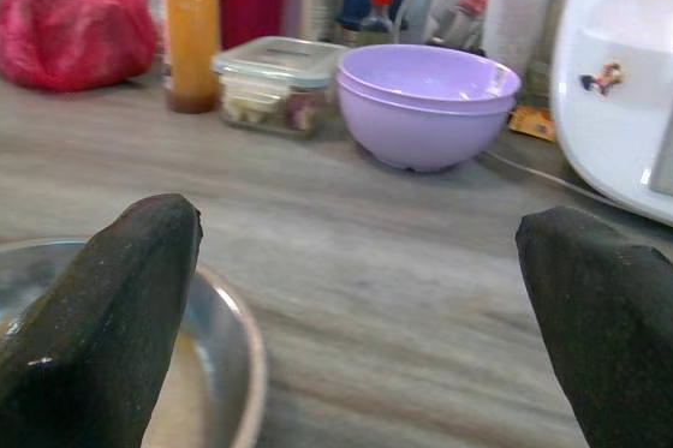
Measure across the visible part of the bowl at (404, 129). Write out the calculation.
Physical size ≈ 11.3 cm
Endpoints: (345, 118), (487, 145)
Size in the image = sqrt((487 - 345)^2 + (145 - 118)^2) = 145 px
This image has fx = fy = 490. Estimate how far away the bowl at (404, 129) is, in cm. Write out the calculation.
Distance = focal length * physical size / size in the image = 490 * 11.3 / 145 = 38.2 cm
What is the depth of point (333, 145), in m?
0.440
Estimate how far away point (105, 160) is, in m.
0.378
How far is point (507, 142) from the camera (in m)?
0.474
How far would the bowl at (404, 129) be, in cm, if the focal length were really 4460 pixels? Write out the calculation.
Distance = focal length * physical size / size in the image = 4460 * 11.3 / 145 = 347.6 cm
